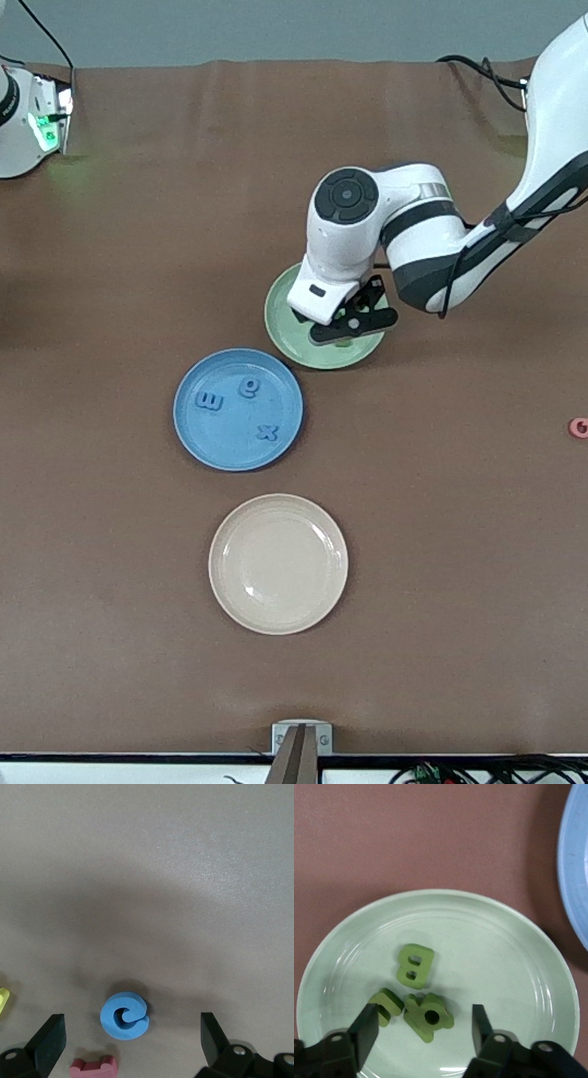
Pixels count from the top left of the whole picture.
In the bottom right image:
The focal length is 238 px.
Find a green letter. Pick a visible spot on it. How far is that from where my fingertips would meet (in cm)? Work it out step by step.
Where the fingertips would meet: at (424, 1023), depth: about 16.4 cm
Green letter: at (428, 1015), depth: about 17.3 cm
Ahead = object depth - fingertip depth = 17.3 - 16.4 = 0.9 cm
Right of the fingertips: about 0.2 cm
Down from the fingertips: about -0.2 cm
Straight-line distance = sqrt(ahead^2 + right^2 + down^2) = sqrt(0.9^2 + 0.2^2 + (-0.2)^2) = 0.9 cm
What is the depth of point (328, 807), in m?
0.160
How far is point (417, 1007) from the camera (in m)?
0.169
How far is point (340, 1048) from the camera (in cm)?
10.4
